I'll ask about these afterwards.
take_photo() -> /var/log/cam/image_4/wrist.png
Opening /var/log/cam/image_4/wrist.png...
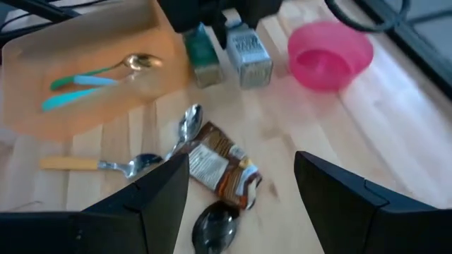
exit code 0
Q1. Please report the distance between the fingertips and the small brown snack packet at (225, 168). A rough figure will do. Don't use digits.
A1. Seventeen centimetres

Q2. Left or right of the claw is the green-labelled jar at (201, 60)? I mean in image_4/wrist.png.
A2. Left

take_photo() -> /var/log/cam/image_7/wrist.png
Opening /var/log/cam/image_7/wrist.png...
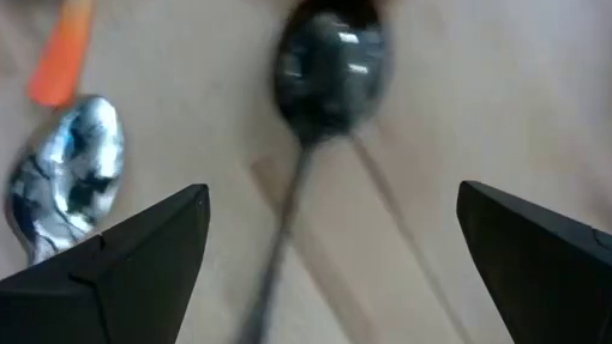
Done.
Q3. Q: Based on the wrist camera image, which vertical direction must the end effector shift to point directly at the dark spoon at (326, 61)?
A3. Up

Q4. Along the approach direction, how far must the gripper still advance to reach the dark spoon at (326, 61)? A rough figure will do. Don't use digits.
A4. Six centimetres

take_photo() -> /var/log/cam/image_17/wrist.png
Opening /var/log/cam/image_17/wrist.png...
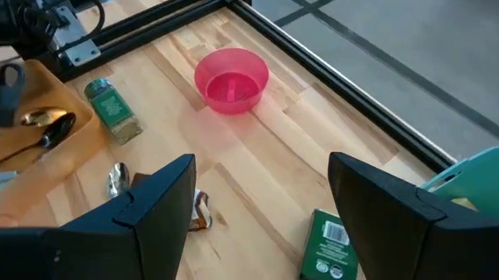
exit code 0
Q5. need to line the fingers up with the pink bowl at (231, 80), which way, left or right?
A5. Left

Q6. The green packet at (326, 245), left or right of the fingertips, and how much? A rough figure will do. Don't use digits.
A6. Right nine centimetres

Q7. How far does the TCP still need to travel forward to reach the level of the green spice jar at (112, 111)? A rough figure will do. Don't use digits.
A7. Thirty centimetres

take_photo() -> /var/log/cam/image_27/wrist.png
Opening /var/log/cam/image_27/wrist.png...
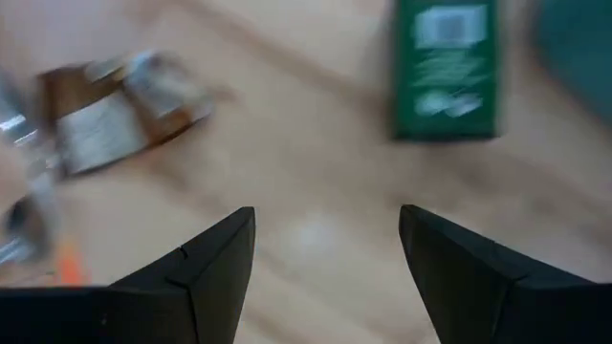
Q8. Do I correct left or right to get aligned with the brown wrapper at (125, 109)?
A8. Left

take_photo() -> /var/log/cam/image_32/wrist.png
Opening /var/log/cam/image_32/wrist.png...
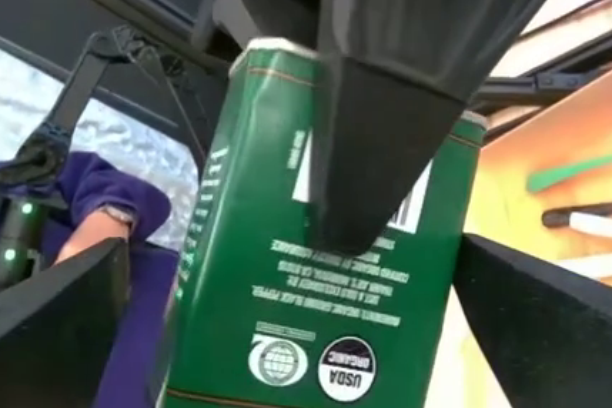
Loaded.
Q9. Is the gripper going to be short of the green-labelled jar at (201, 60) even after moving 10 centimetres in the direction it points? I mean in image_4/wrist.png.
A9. Yes

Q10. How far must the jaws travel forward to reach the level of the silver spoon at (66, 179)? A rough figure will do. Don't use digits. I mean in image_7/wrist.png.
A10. Four centimetres

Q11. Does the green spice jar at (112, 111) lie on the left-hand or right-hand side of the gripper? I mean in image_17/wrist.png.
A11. Left

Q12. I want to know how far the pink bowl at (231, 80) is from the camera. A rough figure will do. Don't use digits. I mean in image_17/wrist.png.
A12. Fifty centimetres

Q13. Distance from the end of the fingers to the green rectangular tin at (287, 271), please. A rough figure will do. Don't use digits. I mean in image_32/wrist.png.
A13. Two centimetres

